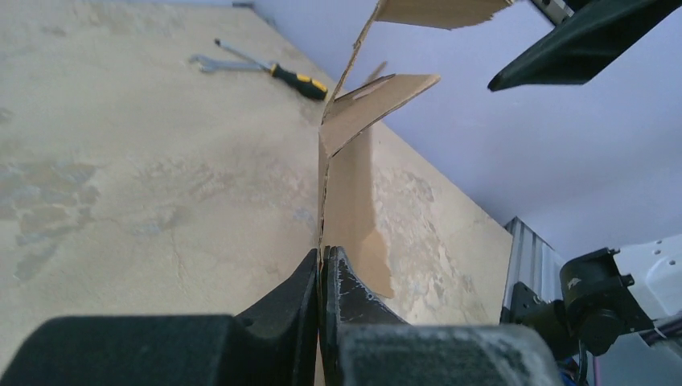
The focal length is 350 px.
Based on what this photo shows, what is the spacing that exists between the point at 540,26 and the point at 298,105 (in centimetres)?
40.8

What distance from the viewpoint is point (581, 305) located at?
1.230 feet

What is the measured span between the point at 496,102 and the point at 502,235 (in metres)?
0.242

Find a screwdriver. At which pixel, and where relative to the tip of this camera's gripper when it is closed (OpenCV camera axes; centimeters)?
(300, 80), offset (-6.8, -21.3, 42.8)

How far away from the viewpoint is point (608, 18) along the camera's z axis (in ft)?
0.585

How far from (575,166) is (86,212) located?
704 millimetres

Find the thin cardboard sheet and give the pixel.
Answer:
(347, 194)

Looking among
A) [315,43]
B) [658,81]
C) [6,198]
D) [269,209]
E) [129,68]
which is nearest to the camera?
[6,198]

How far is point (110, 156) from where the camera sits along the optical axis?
1.070 ft

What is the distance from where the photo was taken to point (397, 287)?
409mm

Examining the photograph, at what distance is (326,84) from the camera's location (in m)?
0.674

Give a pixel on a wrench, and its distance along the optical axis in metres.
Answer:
(211, 61), 0.512 metres

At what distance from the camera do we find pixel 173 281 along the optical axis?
281 millimetres

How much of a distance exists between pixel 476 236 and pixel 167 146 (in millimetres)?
478

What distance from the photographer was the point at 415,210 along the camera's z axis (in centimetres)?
53.8

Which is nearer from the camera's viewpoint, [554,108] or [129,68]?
[129,68]

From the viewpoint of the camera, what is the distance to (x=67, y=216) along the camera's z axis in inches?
10.68

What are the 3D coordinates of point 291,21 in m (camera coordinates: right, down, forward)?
(-0.119, -0.381, 0.760)

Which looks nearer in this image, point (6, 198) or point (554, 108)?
point (6, 198)

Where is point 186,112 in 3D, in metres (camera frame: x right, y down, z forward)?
(-0.193, -0.100, 0.420)
